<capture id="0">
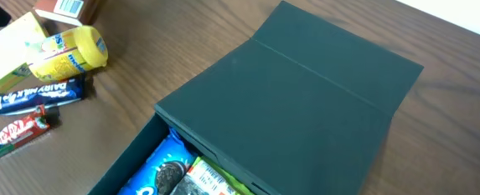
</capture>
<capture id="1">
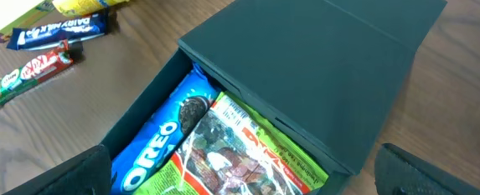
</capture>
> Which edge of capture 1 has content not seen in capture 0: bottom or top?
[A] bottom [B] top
[A]
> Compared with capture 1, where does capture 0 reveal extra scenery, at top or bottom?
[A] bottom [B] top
[B]
